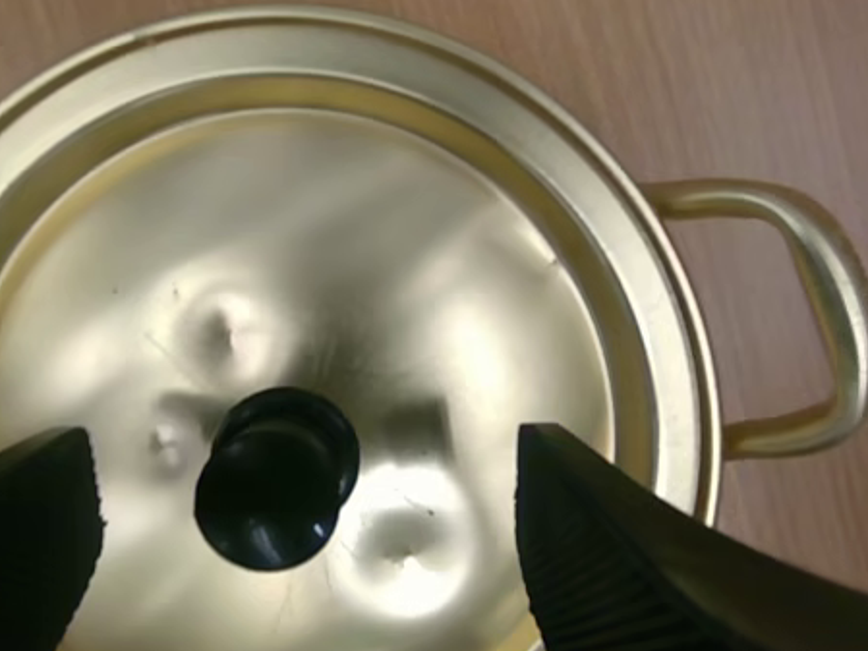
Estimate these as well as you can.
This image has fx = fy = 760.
The estimated depth of the black knob located at (x=277, y=483) from the camera is 12.3 centimetres.
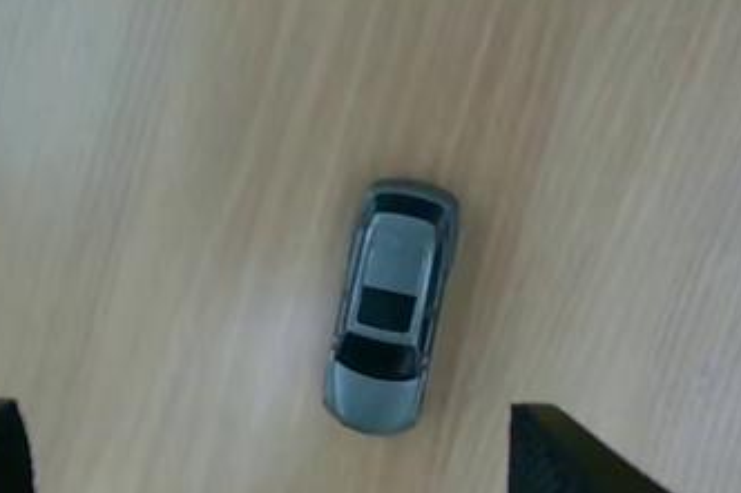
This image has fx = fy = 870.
The estimated depth of the car located at (x=409, y=224) from the camera is 22.2 centimetres.
